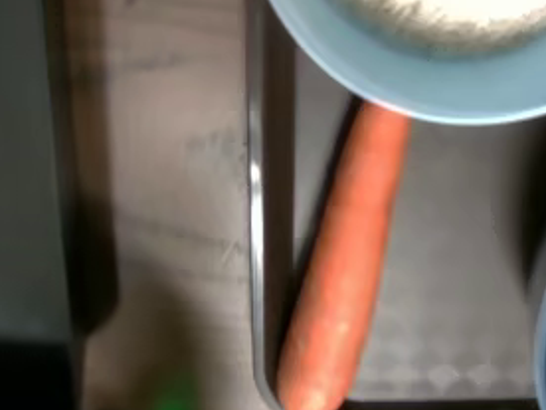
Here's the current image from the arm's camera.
1. Depth to the carrot located at (343,280), please. Give it in centimeters. Number only.
22.0
2. How far away does the spot at pixel (511,383) sit from the point where this was shot, in centimeters? Number only.
27.0
3. Depth reading at the spot at pixel (432,48), in centimeters? Number only.
18.8
4. Can you tell if the spot at pixel (345,30) is more than 10 centimetres away from the camera?
Yes.
5. depth of the spot at pixel (513,44)
Give it in centimeters. Number only.
18.3
